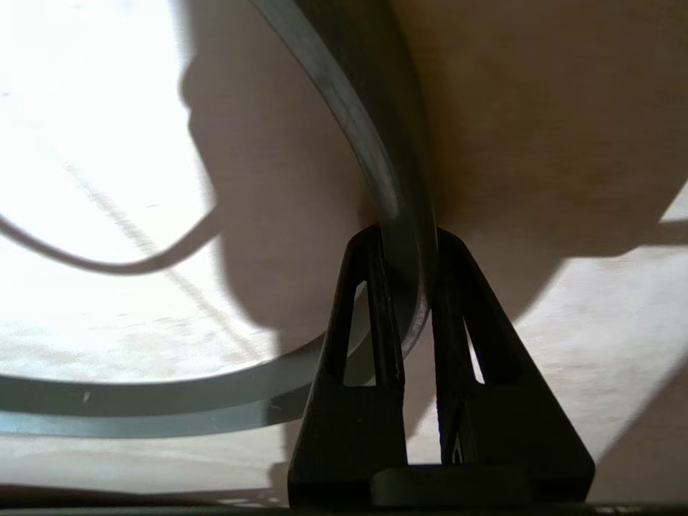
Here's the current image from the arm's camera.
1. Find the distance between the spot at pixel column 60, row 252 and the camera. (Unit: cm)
roughly 15.3 cm
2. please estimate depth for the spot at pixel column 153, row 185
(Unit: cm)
roughly 13.3 cm
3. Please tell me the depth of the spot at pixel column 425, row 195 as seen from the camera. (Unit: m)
roughly 0.104 m
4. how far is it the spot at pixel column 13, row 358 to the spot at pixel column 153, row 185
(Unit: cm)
roughly 12.0 cm
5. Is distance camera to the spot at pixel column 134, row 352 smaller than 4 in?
no
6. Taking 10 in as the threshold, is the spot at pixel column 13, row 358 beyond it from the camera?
no
